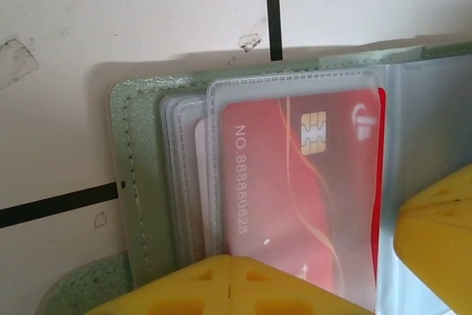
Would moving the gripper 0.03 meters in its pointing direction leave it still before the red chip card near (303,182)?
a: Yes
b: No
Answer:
b
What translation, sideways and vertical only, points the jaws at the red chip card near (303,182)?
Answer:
Right by 0.019 meters, up by 0.016 meters
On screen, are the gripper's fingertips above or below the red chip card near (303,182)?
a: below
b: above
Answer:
a
